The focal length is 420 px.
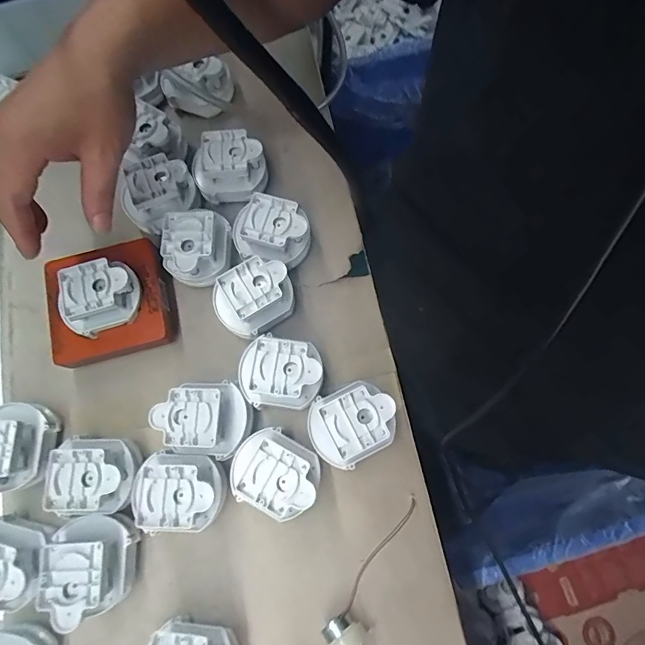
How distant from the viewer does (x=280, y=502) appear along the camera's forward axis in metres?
0.31

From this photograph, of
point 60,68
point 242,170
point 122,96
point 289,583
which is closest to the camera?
point 60,68

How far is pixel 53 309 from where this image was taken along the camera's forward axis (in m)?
0.36

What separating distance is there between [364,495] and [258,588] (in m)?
0.11

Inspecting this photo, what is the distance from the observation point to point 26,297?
1.311 feet

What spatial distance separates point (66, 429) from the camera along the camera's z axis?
369 mm

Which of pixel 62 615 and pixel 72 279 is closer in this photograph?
pixel 62 615

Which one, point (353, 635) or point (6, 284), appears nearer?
point (353, 635)

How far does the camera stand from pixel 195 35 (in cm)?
29.5

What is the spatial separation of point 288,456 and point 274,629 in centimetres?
14.1

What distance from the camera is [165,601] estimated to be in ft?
1.10

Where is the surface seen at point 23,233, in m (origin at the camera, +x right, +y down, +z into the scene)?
(-0.208, -0.062, 0.293)

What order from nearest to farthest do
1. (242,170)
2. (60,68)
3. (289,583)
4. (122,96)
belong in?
(60,68) < (122,96) < (289,583) < (242,170)

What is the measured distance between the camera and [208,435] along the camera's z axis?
322mm

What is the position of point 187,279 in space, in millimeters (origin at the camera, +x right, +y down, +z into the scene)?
(-122, -39, 381)

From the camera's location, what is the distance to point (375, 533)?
0.35 metres

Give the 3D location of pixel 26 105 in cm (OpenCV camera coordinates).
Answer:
(-17.7, -13.0, 25.1)

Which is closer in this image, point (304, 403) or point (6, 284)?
point (304, 403)

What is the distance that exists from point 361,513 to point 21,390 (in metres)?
0.33

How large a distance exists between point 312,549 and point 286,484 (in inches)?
2.94

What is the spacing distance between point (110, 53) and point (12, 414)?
289 millimetres

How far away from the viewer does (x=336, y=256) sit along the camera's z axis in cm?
41.1

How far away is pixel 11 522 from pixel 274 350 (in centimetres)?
24.9
